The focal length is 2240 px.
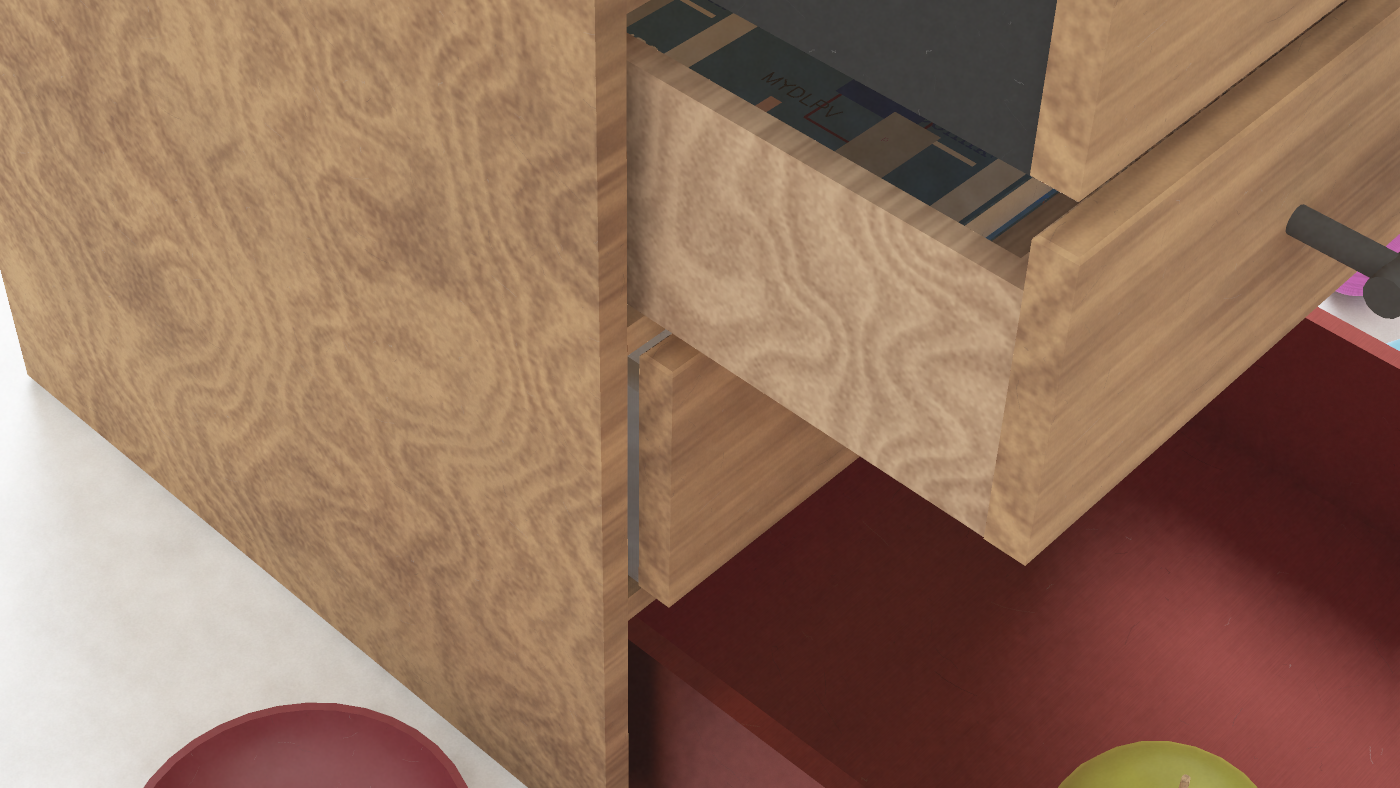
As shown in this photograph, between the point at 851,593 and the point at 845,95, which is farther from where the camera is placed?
the point at 851,593

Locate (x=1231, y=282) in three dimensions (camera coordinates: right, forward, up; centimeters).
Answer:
(12.3, 52.0, 2.6)

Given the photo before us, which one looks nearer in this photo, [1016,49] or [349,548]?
[1016,49]

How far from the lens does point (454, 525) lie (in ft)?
2.21

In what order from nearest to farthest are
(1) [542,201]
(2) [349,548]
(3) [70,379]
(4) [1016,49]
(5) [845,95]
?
1. (4) [1016,49]
2. (1) [542,201]
3. (5) [845,95]
4. (2) [349,548]
5. (3) [70,379]

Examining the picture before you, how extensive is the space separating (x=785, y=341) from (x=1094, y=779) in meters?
0.19

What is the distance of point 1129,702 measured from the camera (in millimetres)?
749

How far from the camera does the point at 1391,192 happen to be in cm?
57.6

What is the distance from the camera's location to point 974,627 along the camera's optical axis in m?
0.77

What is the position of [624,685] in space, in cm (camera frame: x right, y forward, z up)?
(-2.2, 66.7, -8.7)

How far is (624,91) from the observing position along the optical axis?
51.7cm

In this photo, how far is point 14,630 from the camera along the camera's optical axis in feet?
2.56

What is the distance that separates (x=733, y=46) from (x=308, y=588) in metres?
0.27

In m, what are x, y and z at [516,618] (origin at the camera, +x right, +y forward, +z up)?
(-0.055, 0.676, -0.068)

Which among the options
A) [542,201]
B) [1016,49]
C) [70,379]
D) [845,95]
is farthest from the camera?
[70,379]

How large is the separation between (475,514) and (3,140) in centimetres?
23.7

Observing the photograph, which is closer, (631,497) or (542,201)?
(542,201)

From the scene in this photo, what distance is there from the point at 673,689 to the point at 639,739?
4.0cm

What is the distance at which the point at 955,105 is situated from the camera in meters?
0.45

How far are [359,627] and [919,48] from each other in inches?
15.05

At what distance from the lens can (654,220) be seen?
0.55m

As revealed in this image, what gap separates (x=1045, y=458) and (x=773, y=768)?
0.19m

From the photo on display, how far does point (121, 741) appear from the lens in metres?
0.75
